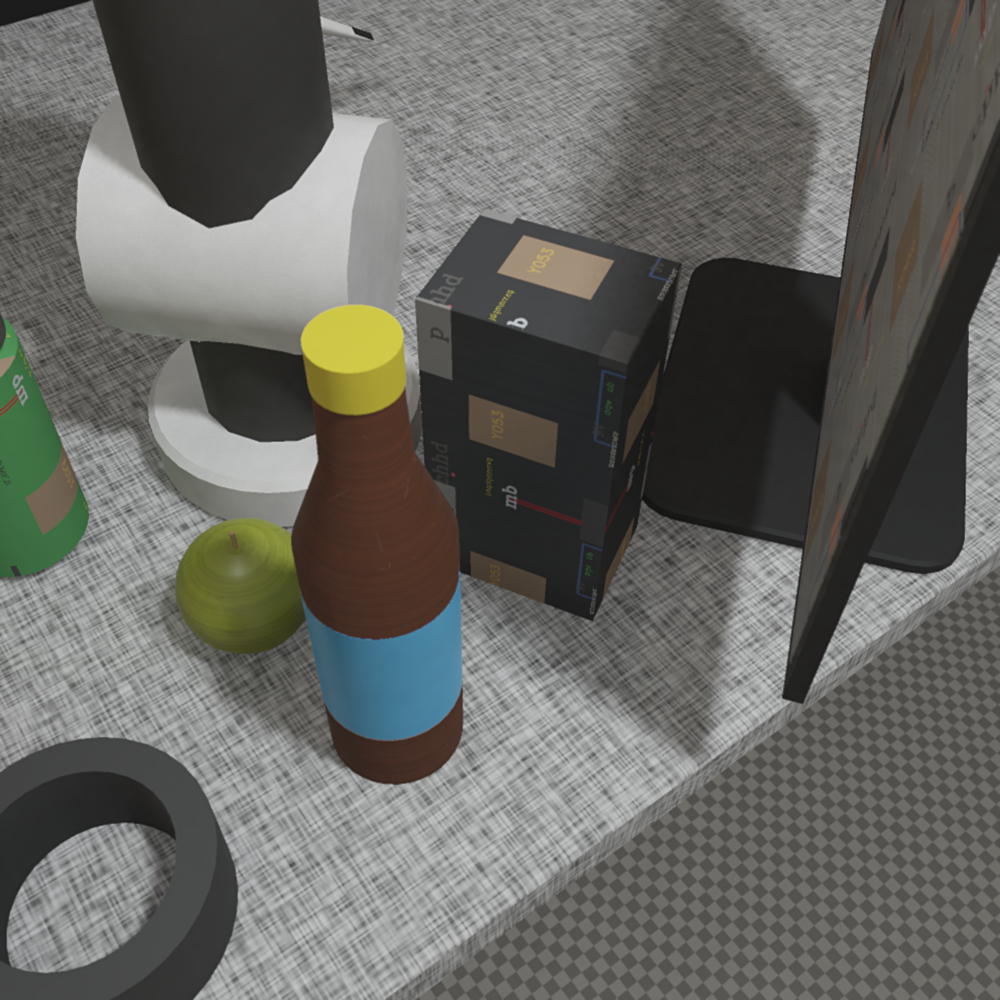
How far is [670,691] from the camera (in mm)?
517

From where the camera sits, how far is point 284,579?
49.5 centimetres

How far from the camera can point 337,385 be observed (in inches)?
12.72

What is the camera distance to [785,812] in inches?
49.54

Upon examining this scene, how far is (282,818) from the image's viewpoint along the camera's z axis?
47.5cm

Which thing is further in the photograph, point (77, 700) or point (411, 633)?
point (77, 700)

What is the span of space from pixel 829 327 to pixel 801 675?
0.32 m

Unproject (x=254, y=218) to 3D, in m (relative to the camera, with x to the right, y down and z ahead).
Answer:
(-0.102, -0.117, 0.463)

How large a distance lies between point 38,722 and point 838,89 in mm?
727

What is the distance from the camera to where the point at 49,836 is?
1.500ft

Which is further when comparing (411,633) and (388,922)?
(388,922)

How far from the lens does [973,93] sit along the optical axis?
0.29m

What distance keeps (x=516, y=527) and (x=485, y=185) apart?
35.1 cm

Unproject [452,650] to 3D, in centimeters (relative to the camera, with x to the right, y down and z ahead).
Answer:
(-1.8, 5.9, 43.3)

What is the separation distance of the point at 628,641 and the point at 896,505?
6.48 inches

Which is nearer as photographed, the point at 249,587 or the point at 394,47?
the point at 249,587

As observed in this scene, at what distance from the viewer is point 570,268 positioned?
1.463ft
